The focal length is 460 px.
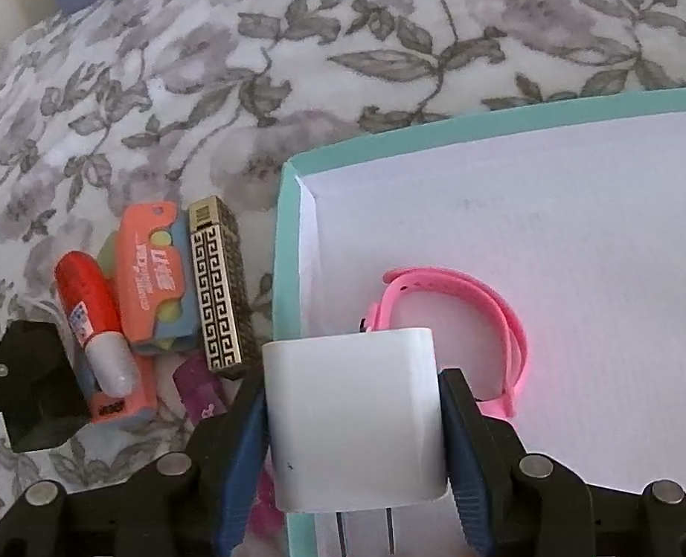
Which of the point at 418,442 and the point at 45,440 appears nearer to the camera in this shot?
the point at 418,442

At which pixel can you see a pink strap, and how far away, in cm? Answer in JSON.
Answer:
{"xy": [460, 322], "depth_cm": 16.9}

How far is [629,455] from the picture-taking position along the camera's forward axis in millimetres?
135

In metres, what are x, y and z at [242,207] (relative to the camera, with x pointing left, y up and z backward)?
(0.049, 0.034, -0.218)

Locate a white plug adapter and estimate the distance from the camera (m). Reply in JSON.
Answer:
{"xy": [356, 419], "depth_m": 0.103}

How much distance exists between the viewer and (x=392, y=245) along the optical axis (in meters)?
0.186

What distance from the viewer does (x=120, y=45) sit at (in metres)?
0.311

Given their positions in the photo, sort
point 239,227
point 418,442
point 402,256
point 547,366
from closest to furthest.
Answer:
point 418,442
point 547,366
point 402,256
point 239,227

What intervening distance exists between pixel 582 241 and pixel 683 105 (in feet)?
0.269

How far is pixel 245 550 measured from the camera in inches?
6.46

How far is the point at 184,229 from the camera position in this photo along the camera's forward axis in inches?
8.11

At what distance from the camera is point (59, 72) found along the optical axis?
1.091 feet

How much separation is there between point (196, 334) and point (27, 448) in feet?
0.327

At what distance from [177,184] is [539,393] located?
20.5 cm

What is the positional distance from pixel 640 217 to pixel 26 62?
565 millimetres

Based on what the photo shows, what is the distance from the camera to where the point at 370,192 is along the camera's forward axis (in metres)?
0.195

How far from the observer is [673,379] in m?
0.137

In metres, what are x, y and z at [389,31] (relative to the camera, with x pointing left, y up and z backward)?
(-0.026, 0.140, -0.232)

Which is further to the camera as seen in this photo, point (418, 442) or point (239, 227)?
point (239, 227)
